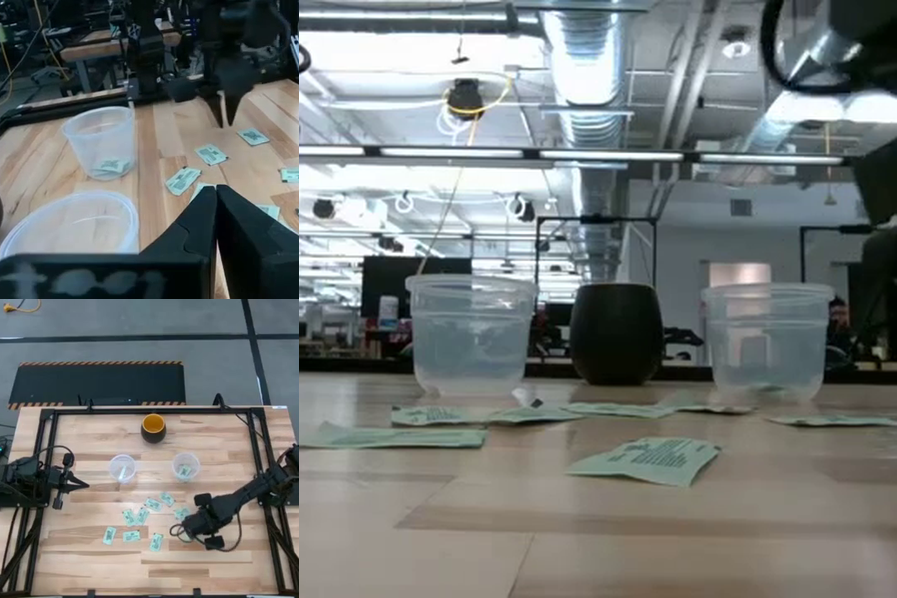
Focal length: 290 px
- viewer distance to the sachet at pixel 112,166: 44.0 centimetres.
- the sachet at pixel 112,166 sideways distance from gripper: 12.9 centimetres to the left.
